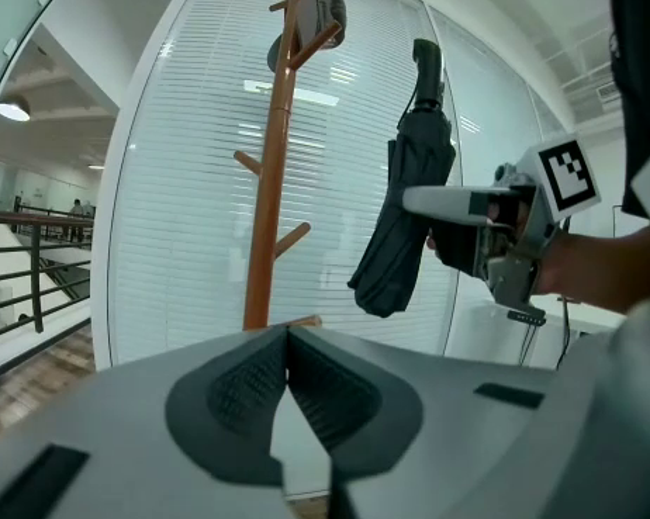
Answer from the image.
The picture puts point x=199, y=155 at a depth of 416 millimetres.
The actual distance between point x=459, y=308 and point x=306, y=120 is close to 813 millimetres.
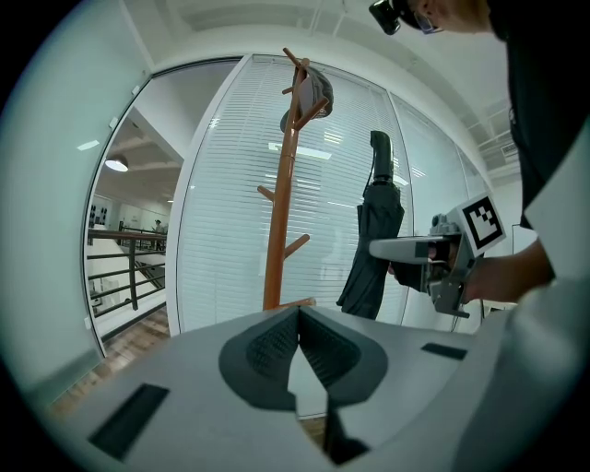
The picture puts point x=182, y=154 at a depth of 1566 millimetres.
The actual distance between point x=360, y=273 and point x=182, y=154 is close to 2586 millimetres.
